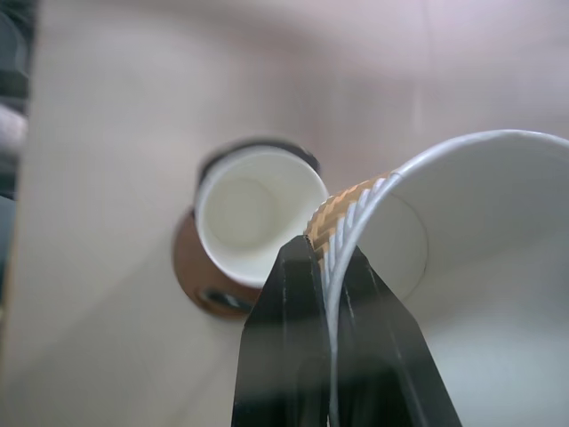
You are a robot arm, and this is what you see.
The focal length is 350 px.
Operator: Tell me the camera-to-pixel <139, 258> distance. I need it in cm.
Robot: 27.3 centimeters.
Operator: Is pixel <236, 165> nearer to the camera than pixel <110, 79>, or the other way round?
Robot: Pixel <236, 165>.
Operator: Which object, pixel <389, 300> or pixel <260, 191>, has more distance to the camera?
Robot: Pixel <260, 191>.
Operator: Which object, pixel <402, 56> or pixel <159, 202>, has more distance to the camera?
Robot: Pixel <402, 56>.
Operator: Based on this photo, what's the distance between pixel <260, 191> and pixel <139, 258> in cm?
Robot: 11.2 centimeters.
